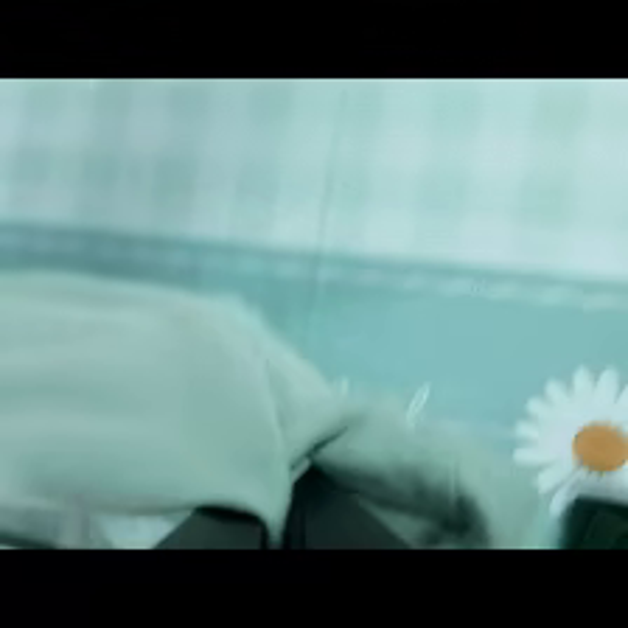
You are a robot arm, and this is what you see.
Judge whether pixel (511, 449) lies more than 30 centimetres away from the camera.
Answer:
Yep
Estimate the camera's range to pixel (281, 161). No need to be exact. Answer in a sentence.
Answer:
Seen from the camera, pixel (281, 161) lies at a depth of 57 centimetres.
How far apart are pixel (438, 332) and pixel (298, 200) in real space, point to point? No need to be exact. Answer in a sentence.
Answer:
Measured point to point, pixel (438, 332) and pixel (298, 200) are 17 centimetres apart.
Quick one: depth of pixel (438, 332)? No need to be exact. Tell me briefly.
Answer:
Measured from the camera, pixel (438, 332) is 52 centimetres away.
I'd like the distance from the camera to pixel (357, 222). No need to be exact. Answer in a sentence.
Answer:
Seen from the camera, pixel (357, 222) lies at a depth of 55 centimetres.
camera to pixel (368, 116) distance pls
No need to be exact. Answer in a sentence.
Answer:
The distance between the camera and pixel (368, 116) comes out to 56 centimetres.
